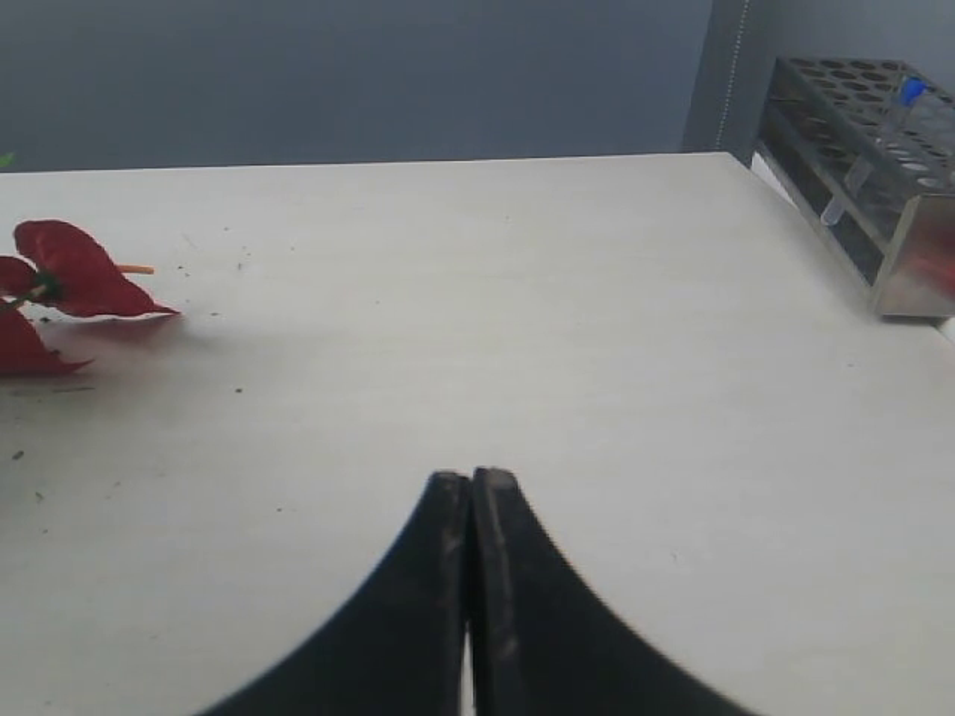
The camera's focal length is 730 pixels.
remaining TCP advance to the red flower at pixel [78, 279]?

0.290 m.

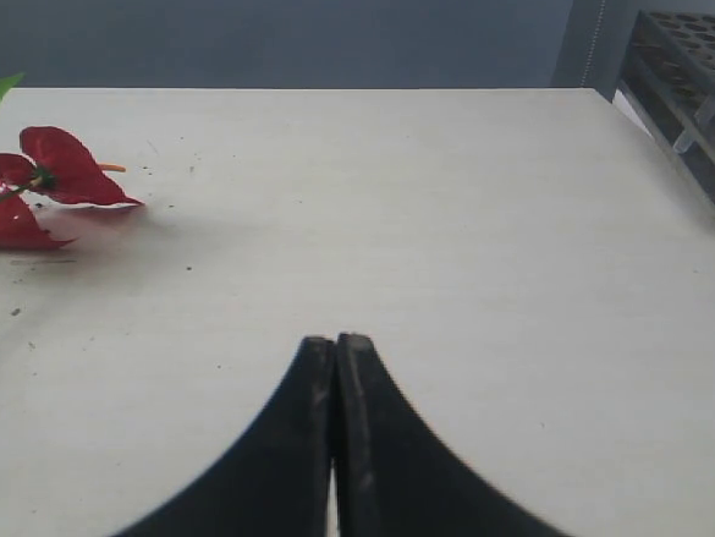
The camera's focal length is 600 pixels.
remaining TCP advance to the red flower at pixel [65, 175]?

0.302 m.

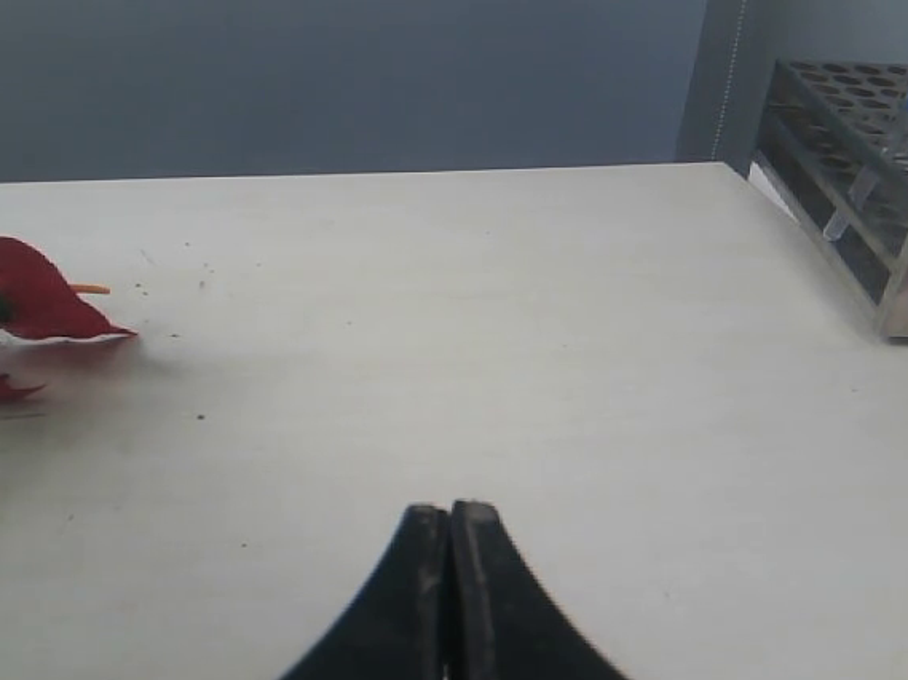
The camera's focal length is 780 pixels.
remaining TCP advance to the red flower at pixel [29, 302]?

0.290 m.

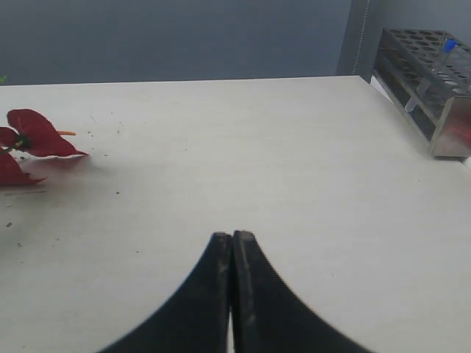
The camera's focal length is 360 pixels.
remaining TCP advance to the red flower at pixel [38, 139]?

0.290 m.

